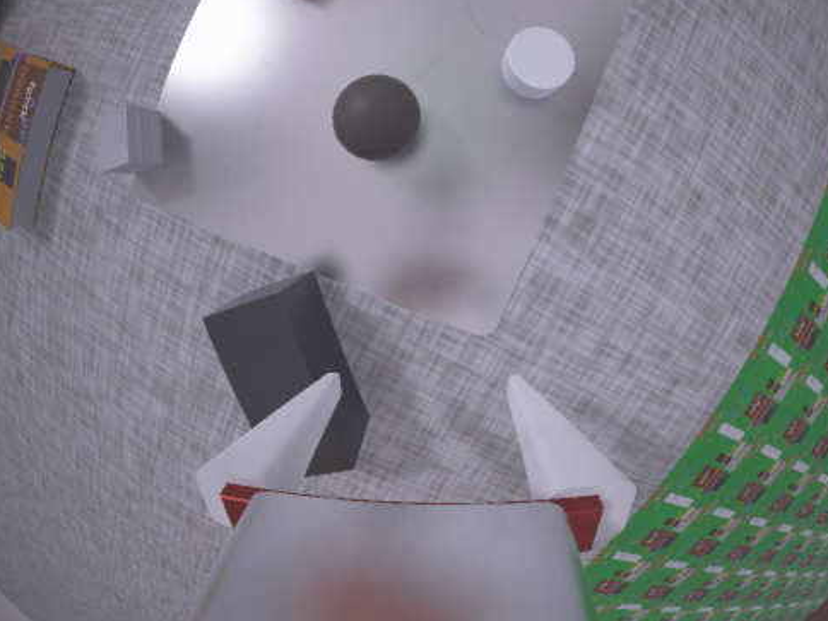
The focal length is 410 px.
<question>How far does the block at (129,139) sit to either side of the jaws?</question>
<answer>15.5 centimetres to the left.</answer>
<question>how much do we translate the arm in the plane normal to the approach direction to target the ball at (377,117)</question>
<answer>1.8 centimetres to the left, then 10.7 centimetres up.</answer>
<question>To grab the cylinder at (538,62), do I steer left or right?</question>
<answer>Right.</answer>
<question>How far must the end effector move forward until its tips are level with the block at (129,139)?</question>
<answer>2.4 centimetres.</answer>
